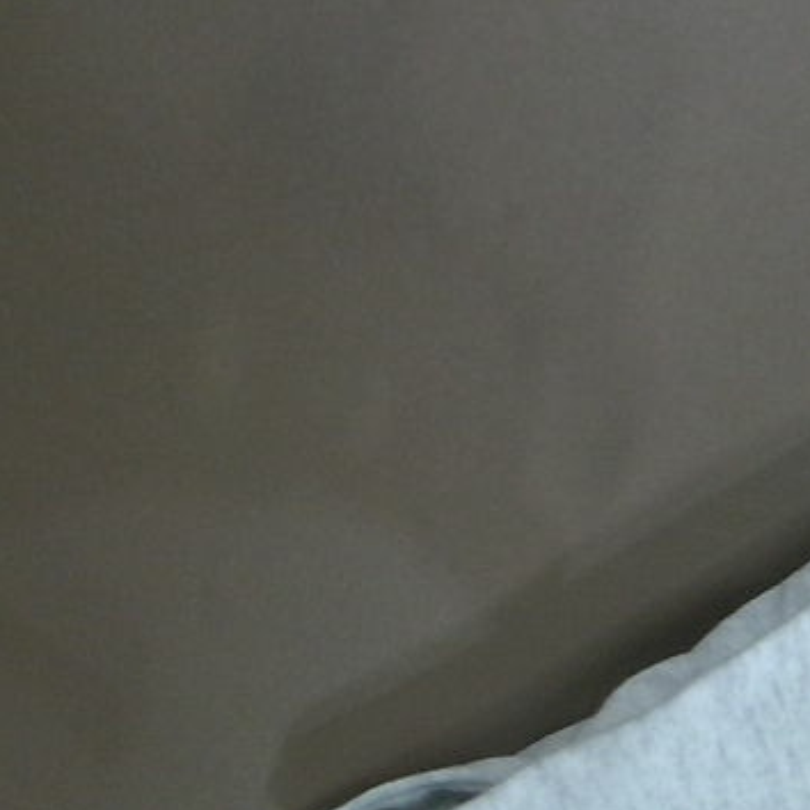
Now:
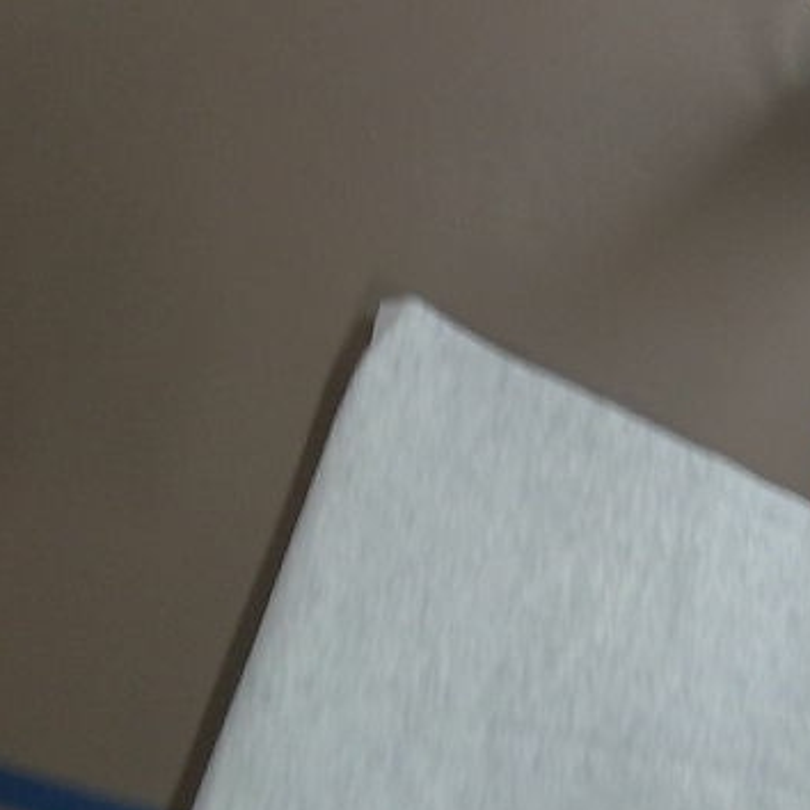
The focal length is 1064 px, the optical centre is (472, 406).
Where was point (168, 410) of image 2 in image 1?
out of view
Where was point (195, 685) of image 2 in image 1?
out of view
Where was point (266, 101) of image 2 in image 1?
out of view
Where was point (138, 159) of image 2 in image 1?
out of view
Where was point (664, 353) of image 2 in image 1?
out of view
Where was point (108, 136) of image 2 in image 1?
out of view
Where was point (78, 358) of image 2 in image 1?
out of view
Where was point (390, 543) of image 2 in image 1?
out of view
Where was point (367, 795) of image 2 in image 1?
out of view
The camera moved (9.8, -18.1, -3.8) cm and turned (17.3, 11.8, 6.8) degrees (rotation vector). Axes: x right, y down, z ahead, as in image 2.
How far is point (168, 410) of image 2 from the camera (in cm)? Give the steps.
In image 1: out of view, so can't triangulate
Depth ≈ 27.1 cm
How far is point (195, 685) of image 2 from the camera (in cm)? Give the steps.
In image 1: out of view, so can't triangulate
Depth ≈ 26.6 cm
